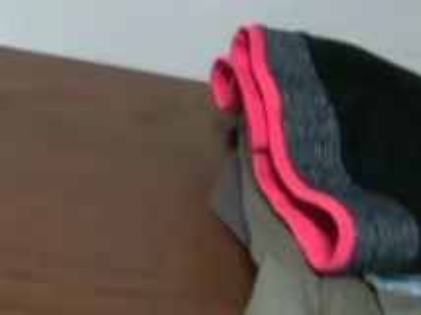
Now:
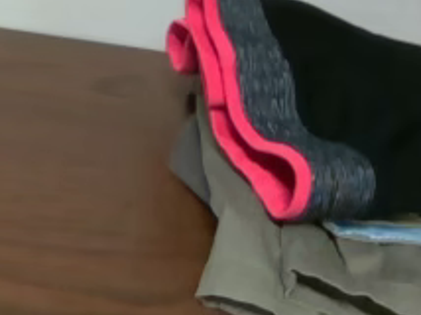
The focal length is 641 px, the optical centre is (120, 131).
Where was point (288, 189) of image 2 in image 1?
[330, 242]
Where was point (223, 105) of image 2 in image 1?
[266, 148]
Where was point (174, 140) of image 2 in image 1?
[214, 177]
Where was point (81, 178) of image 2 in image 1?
[122, 213]
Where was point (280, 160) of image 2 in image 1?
[322, 211]
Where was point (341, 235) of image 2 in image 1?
[382, 288]
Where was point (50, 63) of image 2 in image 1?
[93, 93]
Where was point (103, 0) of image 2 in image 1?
[148, 31]
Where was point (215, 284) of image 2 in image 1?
out of view
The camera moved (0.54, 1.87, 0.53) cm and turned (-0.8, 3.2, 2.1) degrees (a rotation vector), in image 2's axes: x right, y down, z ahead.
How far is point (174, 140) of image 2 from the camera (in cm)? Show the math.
In image 1: (214, 177)
Lens distortion: small
With the camera's turn undone = (214, 177) rotated by (0.8, -3.2, -2.1) degrees = (179, 165)
Disparity in y = 165 − 140 = 25 px
Pixels from centre = 165 − 131 = 34 px
Depth = (focal length × move down − pixels from centre × move ahead) ÷ disparity = (641 × 1.87 − 34 × 0.53) ÷ 25 = (1198.67 − 18.02) ÷ 25 = 1180.65 ÷ 25 = 47.2 cm
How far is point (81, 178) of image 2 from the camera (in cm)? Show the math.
In image 1: (122, 213)
Lens distortion: small
With the camera's turn undone = (122, 213) rotated by (0.8, -3.2, -2.1) degrees = (89, 205)
Disparity in y = 205 − 178 = 27 px
Pixels from centre = 205 − 131 = 74 px
Depth = (focal length × move down − pixels from centre × move ahead) ÷ disparity = (641 × 1.87 − 74 × 0.53) ÷ 27 = (1198.67 − 39.22) ÷ 27 = 1159.45 ÷ 27 = 42.9 cm
